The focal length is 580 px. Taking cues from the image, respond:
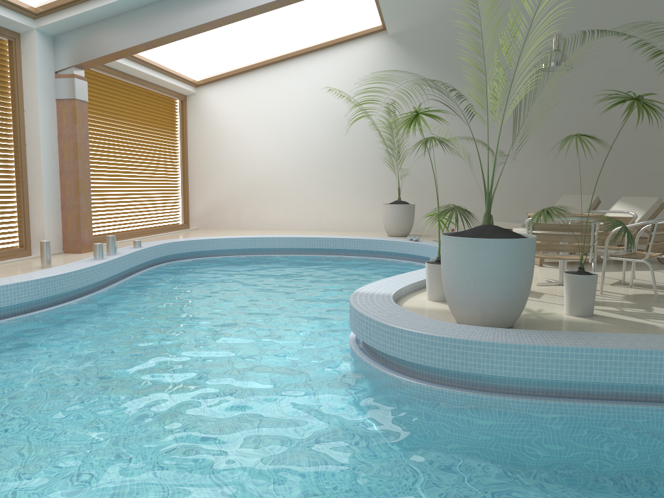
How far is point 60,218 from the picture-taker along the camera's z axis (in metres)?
8.30

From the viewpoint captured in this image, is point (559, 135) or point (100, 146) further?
point (559, 135)

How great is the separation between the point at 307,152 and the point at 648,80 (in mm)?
7013

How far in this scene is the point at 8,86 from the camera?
793cm

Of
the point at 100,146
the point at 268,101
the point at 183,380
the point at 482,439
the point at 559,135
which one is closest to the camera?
the point at 482,439

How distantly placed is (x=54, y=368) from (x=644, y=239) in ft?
22.9

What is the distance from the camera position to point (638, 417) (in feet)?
10.2

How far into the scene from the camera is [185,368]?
3.92 meters

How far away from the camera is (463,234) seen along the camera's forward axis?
4.10 meters

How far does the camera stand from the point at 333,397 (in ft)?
11.2

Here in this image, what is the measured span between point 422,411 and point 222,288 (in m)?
4.27

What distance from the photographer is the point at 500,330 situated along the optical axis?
3643mm

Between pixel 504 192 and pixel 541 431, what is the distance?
9.65m

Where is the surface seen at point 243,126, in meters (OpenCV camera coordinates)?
(-1.97, -2.72, 12.81)

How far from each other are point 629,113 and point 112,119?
873 centimetres

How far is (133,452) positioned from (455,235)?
253 centimetres

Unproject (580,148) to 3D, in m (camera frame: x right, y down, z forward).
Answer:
(5.04, -2.04, 11.66)

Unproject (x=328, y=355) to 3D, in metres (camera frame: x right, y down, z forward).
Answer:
(-0.03, 0.79, 4.24)

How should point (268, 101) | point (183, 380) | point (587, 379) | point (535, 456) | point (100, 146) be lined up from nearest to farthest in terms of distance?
1. point (535, 456)
2. point (587, 379)
3. point (183, 380)
4. point (100, 146)
5. point (268, 101)

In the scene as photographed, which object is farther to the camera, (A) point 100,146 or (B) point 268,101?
(B) point 268,101

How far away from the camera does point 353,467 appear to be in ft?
8.36

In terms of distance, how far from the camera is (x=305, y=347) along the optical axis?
446cm

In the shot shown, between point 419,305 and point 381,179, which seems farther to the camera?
point 381,179
